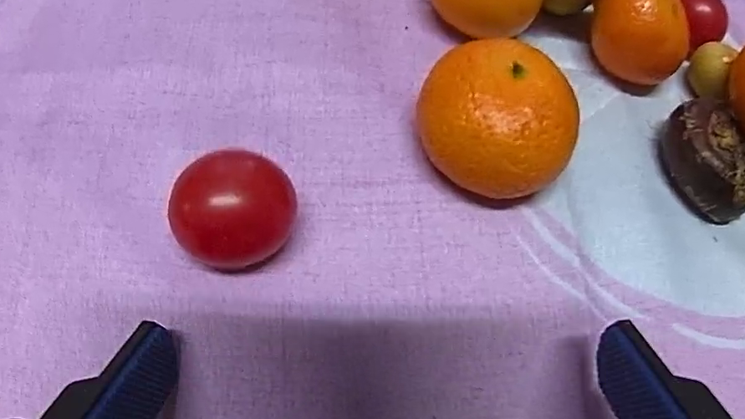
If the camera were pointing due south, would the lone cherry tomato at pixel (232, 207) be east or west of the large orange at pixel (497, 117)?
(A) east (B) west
(A)
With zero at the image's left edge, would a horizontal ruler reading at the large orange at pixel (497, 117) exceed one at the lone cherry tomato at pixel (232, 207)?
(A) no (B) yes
(B)
